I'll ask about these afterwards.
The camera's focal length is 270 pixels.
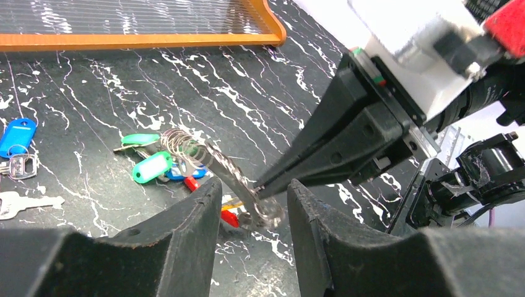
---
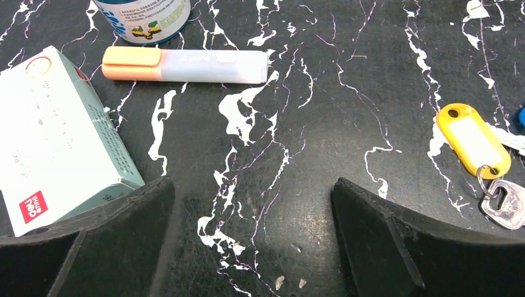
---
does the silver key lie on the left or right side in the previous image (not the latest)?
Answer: Left
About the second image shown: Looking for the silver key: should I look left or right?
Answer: Right
